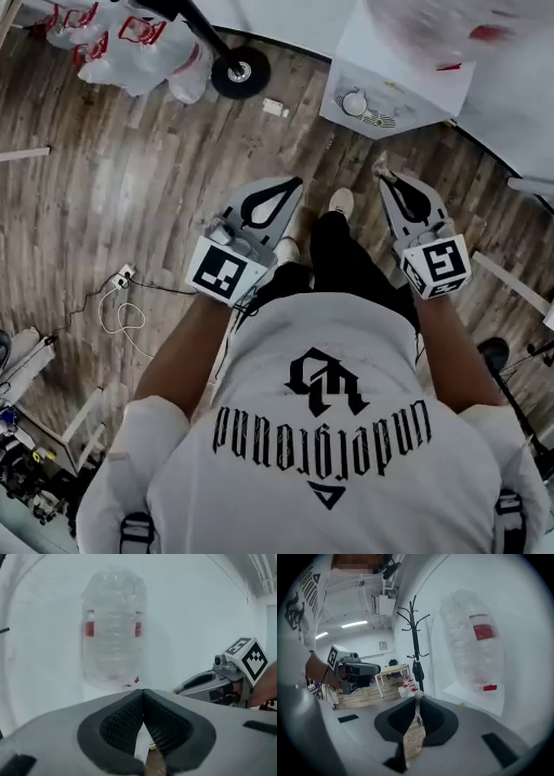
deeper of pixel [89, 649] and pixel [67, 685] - Pixel [67, 685]
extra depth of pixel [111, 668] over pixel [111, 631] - 7.3 cm
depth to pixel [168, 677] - 95.7 cm
